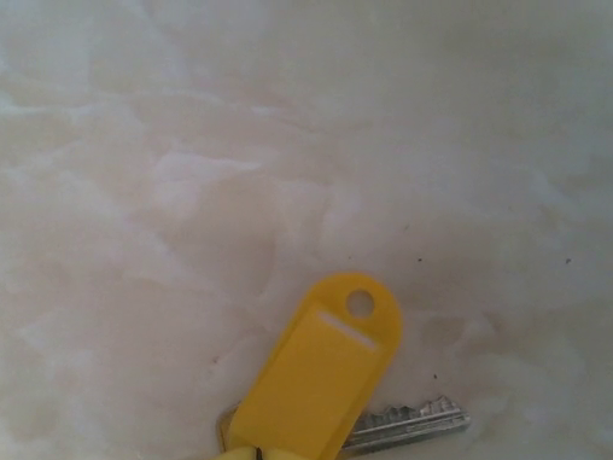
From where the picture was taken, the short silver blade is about 100 mm away.
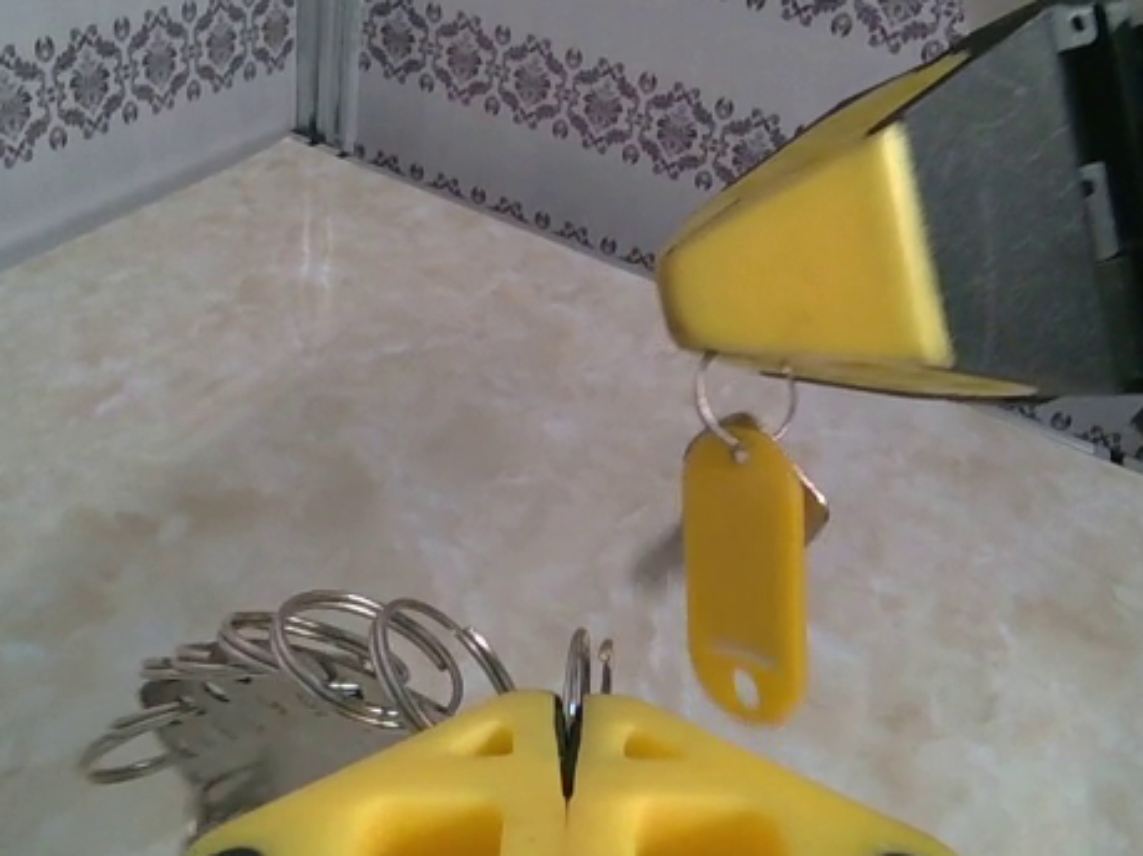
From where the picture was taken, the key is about 157 mm away.
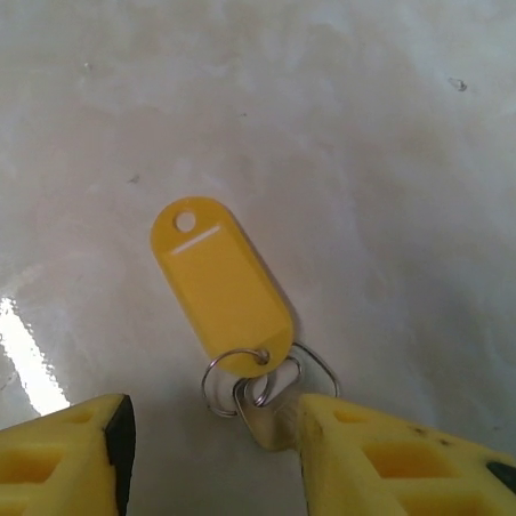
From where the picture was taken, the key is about 108 mm away.
